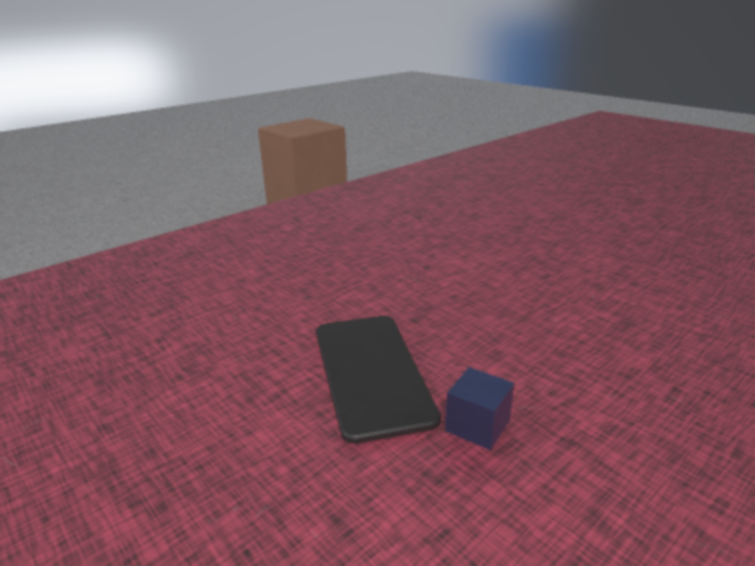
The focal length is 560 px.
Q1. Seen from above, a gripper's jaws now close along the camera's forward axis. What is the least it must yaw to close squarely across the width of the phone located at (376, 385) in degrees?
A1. 77

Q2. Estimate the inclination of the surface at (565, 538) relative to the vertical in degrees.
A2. 90

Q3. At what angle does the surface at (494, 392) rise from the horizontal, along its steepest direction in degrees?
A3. 1

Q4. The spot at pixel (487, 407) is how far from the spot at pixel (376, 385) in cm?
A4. 9.2

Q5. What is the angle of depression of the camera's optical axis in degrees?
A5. 28

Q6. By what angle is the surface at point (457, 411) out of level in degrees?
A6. 90

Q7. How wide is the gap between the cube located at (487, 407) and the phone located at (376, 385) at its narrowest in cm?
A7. 0.5

